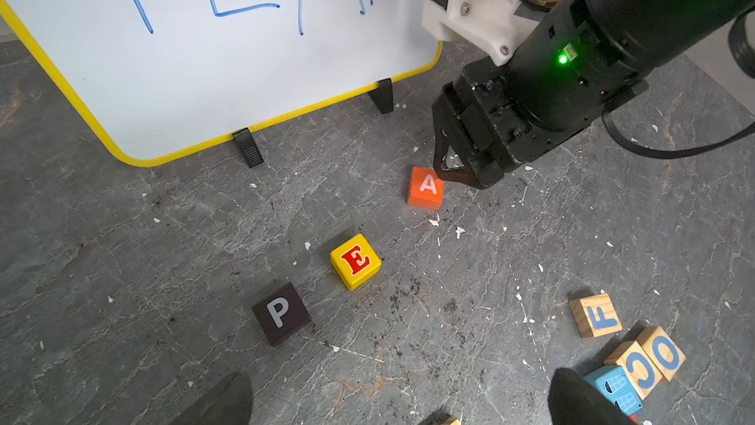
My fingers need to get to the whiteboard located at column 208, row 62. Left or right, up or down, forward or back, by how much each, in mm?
138 mm left, 80 mm up, 182 mm forward.
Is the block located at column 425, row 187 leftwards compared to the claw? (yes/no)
No.
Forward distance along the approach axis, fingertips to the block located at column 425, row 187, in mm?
Around 197 mm.
